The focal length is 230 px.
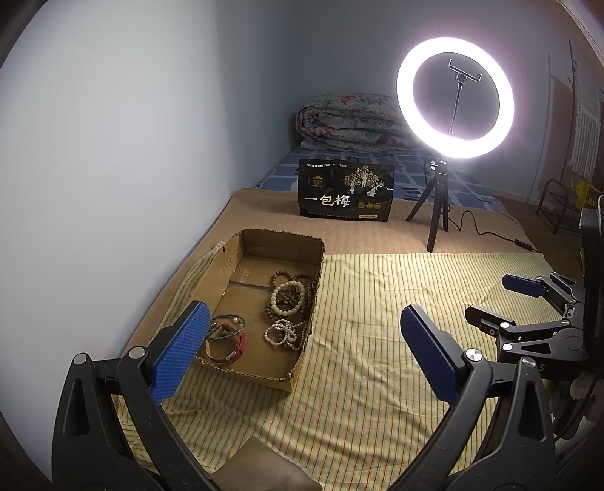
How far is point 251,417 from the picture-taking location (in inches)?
8.62

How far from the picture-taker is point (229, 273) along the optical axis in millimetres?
404

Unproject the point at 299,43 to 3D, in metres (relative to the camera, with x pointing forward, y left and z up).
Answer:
(1.092, 0.019, 1.237)

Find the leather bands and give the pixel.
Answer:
(227,340)

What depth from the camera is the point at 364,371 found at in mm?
268

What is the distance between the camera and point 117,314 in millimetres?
288

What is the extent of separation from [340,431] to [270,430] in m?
0.083

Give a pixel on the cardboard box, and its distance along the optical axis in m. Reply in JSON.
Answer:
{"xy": [261, 359], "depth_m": 0.283}

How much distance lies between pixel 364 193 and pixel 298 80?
1.082 meters

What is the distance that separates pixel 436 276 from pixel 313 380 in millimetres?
304

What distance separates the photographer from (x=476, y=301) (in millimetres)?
334

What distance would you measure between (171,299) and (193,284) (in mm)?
52

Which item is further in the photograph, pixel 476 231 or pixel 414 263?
pixel 476 231

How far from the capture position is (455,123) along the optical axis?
0.353 meters

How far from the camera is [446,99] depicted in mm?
333

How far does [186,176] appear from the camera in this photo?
1.504 feet

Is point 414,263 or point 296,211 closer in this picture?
point 414,263

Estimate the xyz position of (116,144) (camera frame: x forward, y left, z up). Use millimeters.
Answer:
(260, 298, 152)

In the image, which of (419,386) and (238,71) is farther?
(238,71)
